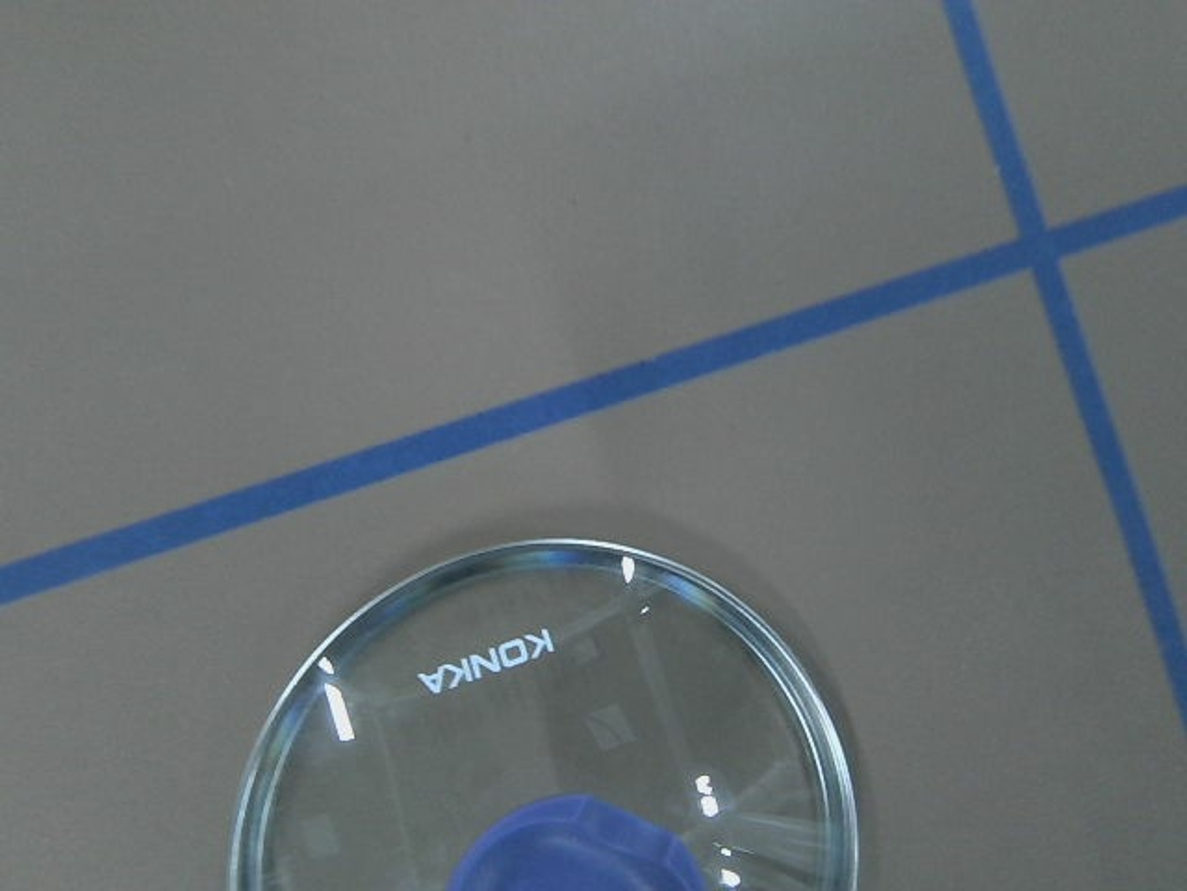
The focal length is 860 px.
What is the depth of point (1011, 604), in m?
0.27
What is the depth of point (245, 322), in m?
0.24
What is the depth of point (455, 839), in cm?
24.5
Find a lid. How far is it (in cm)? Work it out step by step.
Pixel: (559, 713)
Opposite edges: (271, 715), (828, 715)
Size in pixels = 828 - 271 = 557 px
Real size ≈ 15.9 cm
Distance from the camera = focal length * real size / size in pixels = 860 * 15.9 / 557 = 24.5 cm
